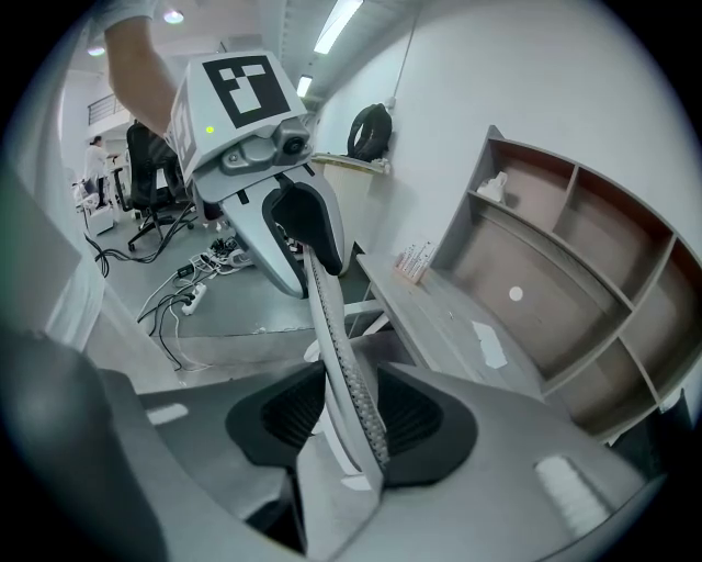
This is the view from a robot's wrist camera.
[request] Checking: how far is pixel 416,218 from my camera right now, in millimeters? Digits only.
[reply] 873
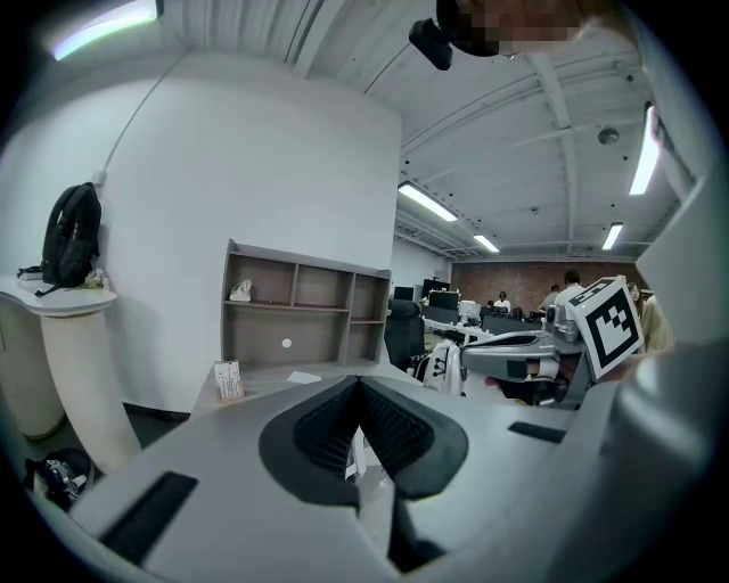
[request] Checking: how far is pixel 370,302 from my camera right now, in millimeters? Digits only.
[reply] 1145
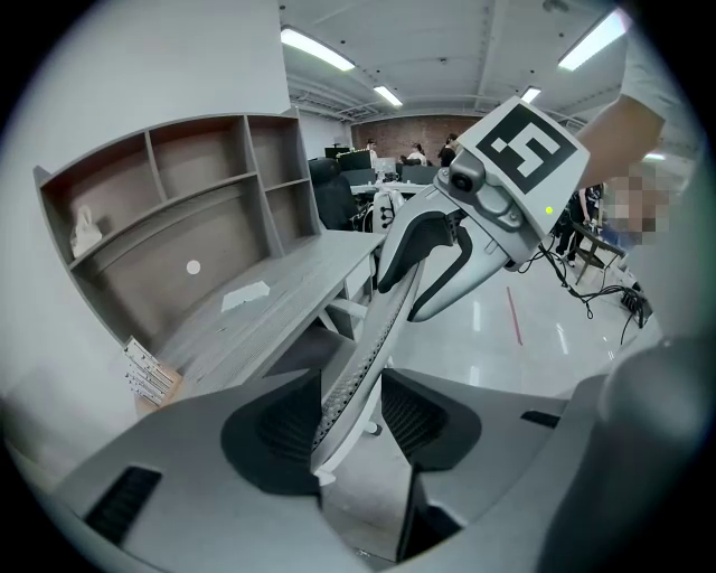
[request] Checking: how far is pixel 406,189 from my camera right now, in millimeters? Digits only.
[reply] 2150
